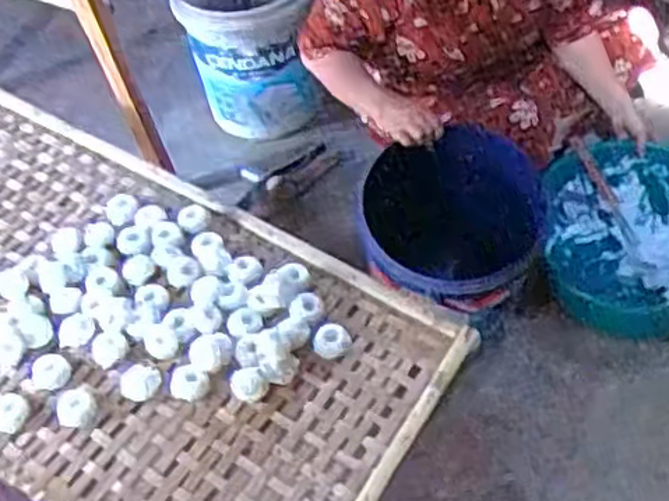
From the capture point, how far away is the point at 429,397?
1287 millimetres

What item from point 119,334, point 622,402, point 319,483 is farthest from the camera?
point 622,402

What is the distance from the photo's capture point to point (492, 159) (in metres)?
1.725

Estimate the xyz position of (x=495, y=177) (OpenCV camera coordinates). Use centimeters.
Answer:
(31.7, -14.3, 177.9)

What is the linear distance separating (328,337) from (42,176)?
2.050 ft

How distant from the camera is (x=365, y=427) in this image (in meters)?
1.277

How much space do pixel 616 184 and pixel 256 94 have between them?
787mm

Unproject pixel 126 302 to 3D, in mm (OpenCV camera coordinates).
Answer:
(-319, 79, 1414)

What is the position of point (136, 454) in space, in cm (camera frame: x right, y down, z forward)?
(-27.4, 28.2, 127.0)

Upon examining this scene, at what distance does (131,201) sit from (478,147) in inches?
25.41

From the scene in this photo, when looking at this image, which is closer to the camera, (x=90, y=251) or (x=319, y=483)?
(x=319, y=483)

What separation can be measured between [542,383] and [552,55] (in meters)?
0.637

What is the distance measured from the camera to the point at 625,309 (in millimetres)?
1780

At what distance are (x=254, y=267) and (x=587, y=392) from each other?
2.308ft

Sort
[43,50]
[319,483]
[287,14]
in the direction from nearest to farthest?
[319,483], [287,14], [43,50]

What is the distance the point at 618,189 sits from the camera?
1862 millimetres

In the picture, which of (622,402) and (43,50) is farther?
(43,50)

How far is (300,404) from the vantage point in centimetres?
130.5

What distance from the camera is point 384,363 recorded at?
1342mm

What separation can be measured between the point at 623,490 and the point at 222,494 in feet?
2.418

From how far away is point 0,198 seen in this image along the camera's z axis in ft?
5.211

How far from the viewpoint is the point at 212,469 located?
4.095 feet

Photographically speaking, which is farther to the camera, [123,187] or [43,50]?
[43,50]
